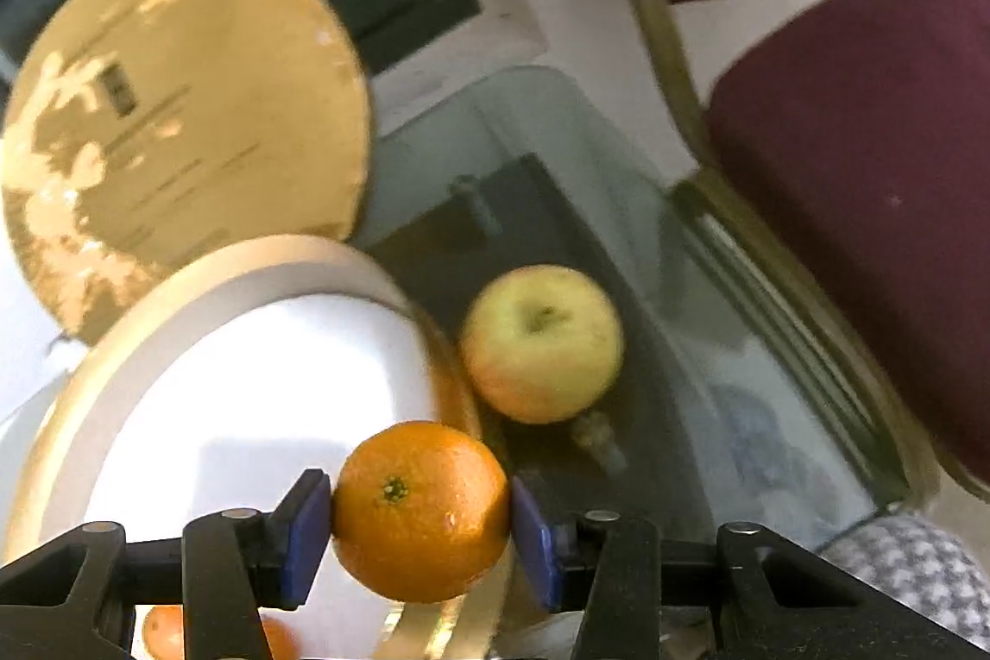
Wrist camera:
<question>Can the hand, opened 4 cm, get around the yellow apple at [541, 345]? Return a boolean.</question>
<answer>false</answer>
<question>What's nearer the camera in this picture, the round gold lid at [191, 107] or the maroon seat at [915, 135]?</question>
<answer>Pretty sure it's the maroon seat.</answer>
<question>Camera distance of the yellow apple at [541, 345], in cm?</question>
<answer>It's roughly 29.2 cm from the lens.</answer>
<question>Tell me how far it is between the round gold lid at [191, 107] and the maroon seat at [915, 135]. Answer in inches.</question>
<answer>They're about 20.1 in apart.</answer>
